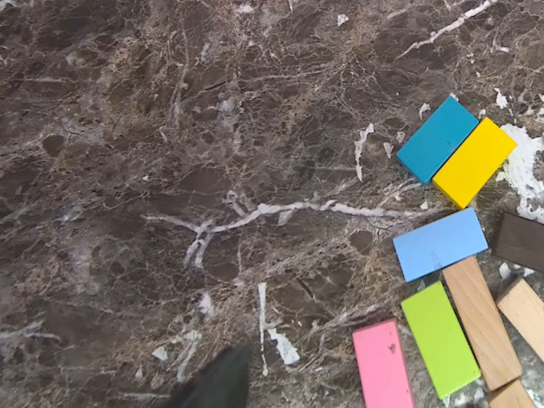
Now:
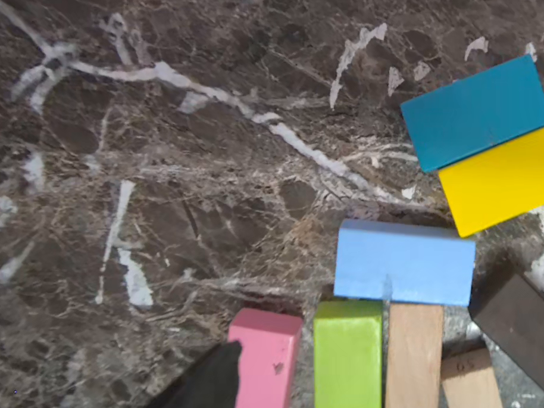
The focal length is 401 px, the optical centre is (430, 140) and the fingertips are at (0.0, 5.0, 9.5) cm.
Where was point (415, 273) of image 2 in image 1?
[448, 242]
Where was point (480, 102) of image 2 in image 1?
[437, 131]
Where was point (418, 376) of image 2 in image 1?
[481, 309]
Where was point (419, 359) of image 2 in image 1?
[476, 298]
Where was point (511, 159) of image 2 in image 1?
[468, 152]
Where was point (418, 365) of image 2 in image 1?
[477, 302]
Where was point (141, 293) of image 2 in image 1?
[290, 354]
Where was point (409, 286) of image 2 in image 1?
[447, 253]
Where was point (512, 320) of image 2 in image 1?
[518, 242]
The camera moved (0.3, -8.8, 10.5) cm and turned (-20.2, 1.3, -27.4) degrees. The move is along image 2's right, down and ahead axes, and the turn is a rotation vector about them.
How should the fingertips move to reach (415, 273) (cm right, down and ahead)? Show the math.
In image 1: (448, 242)
Lens distortion: small
Without the rotation = (448, 242) rotated by (20.2, -1.3, 27.4) degrees = (424, 98)
Parallax in y = 98 - 273 = -175 px
Pixels from centre = 98 - 140 = -42 px
Depth = (focal length · move down - pixels from centre · move ahead) / parallax = (401 · (-8.8) - (-42) · 10.5) / (-175) = (-3528.8 - (-441)) / (-175) = -3087.8 / (-175) = 17.6 cm
Right of the camera ≈ -0.7 cm
Down from the camera ≈ 5.5 cm
Offset = (right, down, depth) - fingertips = (-0.7, 5.5, 17.6) - (0.0, 5.0, 9.5) = (-0.7, 0.5, 8.1) cm
Is that point where the fingertips would close? no
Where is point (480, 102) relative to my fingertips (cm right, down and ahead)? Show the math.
In image 1: (437, 131)
Lens distortion: small
Without the rotation = (437, 131) rotated by (20.2, -1.3, 27.4) degrees = (467, -10)
Parallax in y = -10 - 102 = -112 px
Pixels from centre = -10 - 140 = -150 px
Depth = (focal length · move down - pixels from centre · move ahead) / parallax = (401 · (-8.8) - (-150) · 10.5) / (-112) = (-3528.8 - (-1575)) / (-112) = -1953.8 / (-112) = 17.4 cm
Right of the camera ≈ 2.2 cm
Down from the camera ≈ -1.5 cm
Offset = (right, down, depth) - fingertips = (2.2, -1.5, 17.4) - (0.0, 5.0, 9.5) = (2.2, -6.5, 7.9) cm
Is that point where the fingertips would close? no
